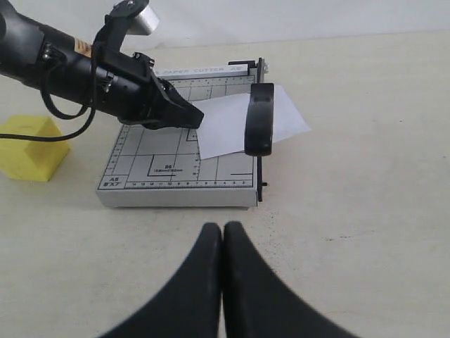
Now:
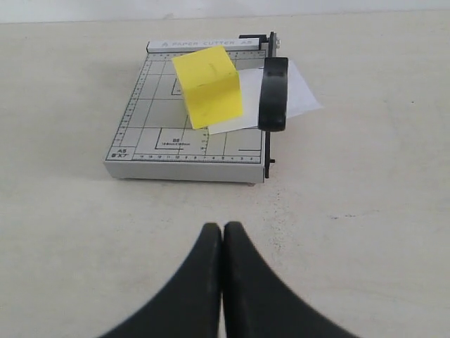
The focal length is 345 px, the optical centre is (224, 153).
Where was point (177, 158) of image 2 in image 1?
[169, 184]
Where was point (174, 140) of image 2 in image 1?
[166, 166]
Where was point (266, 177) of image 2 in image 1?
[259, 200]
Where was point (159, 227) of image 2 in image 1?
[153, 255]
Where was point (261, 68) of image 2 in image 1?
[249, 93]
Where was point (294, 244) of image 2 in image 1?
[291, 268]
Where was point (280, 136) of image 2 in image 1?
[271, 159]
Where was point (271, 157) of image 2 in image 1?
[263, 180]
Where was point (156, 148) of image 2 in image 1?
[148, 175]
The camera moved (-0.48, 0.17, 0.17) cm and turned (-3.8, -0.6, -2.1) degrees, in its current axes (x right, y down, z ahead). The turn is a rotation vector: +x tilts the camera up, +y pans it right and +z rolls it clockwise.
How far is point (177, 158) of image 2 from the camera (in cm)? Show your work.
Same point in image 1: (169, 184)
Lens distortion: small
With the camera's turn undone = (169, 184) rotated by (3.8, 0.6, 2.1) degrees = (172, 159)
Disparity in x = 172 - 177 = -5 px, too small to triangulate
Depth by eye: about 37.5 cm
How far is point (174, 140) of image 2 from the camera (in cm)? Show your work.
Same point in image 1: (166, 166)
Lens distortion: small
With the camera's turn undone = (166, 166) rotated by (3.8, 0.6, 2.1) degrees = (170, 141)
Disparity in x = 170 - 174 = -4 px, too small to triangulate
Depth by eye: about 39.3 cm
